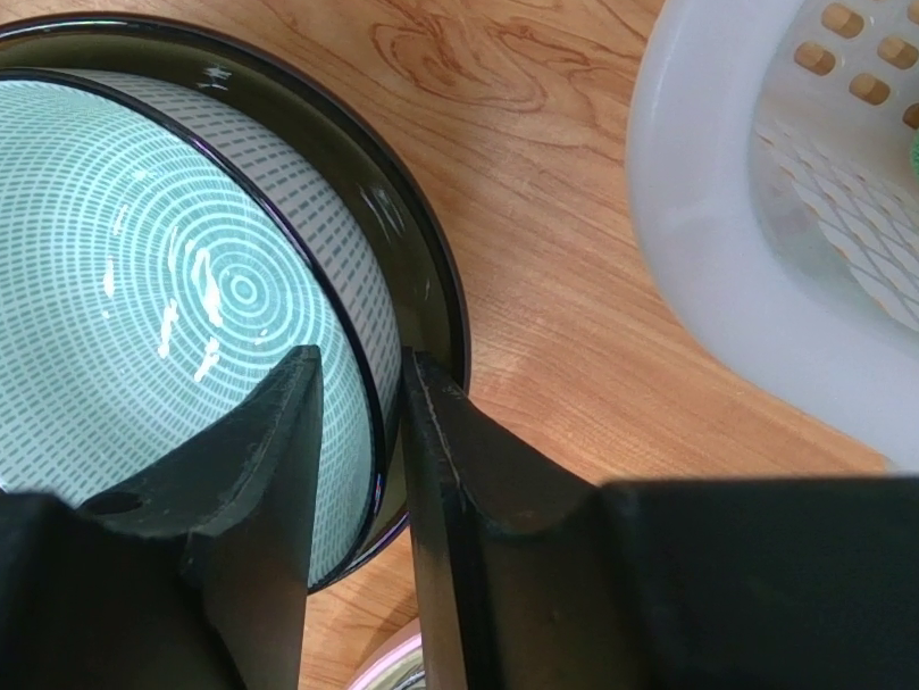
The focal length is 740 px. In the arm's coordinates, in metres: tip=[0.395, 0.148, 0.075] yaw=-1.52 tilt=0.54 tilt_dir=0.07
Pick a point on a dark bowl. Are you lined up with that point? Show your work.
Dark bowl: pixel (145, 46)
Where the gripper would land: (363, 362)
Error right in the picture ≈ -0.039 m
Error up in the picture ≈ 0.062 m
Picture right, in the arm's axes = (cos(yaw), sin(yaw)) = (cos(-1.52), sin(-1.52)) = (0.051, -0.999)
Picture up, in the arm's axes = (-sin(yaw), cos(yaw)) = (0.999, 0.051)
Move = error right × picture right + error up × picture up = -0.039 × (0.051, -0.999) + 0.062 × (0.999, 0.051) = (0.060, 0.042) m
Target = tip + move = (0.395, 0.148) + (0.060, 0.042) = (0.455, 0.190) m
Length of the move = √(0.060² + 0.042²) = 0.073 m
Lined up (within 0.02 m)? 0.073 ≥ 0.02, so no
